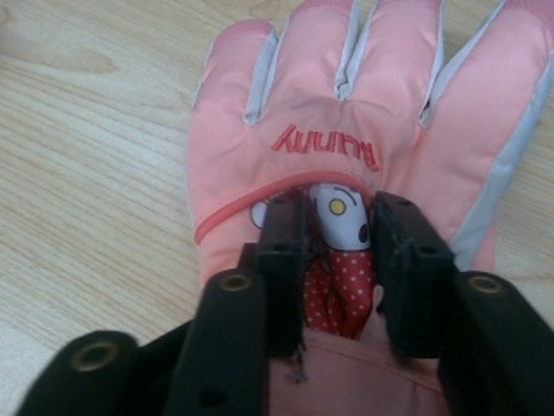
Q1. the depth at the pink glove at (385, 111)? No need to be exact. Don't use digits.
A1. twelve centimetres

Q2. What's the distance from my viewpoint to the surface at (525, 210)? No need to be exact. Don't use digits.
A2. fourteen centimetres

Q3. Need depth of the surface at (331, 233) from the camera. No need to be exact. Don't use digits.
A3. ten centimetres

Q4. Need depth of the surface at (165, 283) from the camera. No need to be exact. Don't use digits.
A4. thirteen centimetres

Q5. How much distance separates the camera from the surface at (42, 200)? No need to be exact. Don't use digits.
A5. thirteen centimetres

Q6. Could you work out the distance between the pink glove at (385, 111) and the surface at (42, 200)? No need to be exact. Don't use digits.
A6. twelve centimetres

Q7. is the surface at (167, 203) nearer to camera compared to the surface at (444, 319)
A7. no

